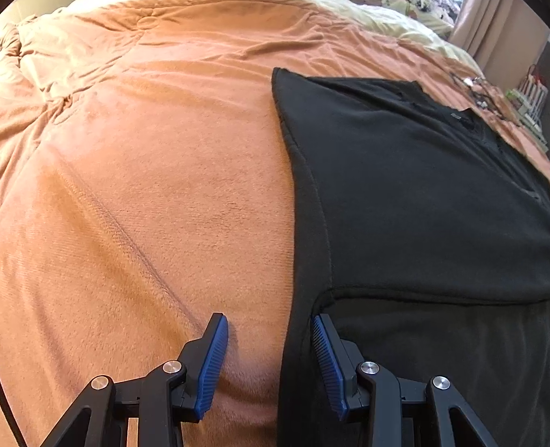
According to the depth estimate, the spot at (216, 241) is 0.14 metres from the camera.
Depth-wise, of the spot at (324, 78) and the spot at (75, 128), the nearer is the spot at (75, 128).
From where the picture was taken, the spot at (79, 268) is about 0.12 metres away.
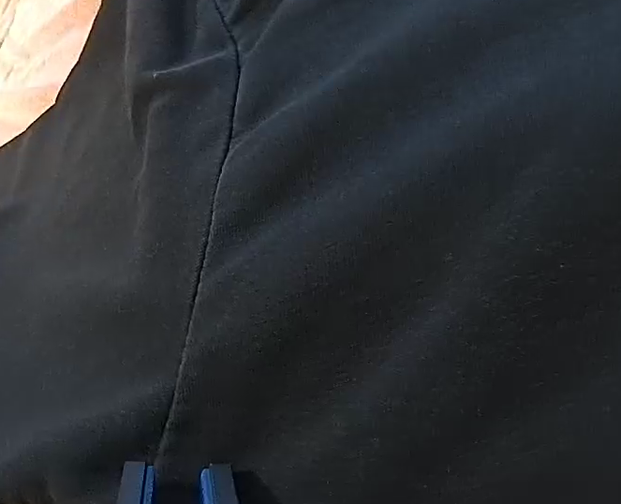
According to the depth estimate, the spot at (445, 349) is 0.11 metres from the camera.
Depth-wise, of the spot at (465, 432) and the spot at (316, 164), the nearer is the spot at (465, 432).
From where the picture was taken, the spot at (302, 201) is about 0.13 metres away.
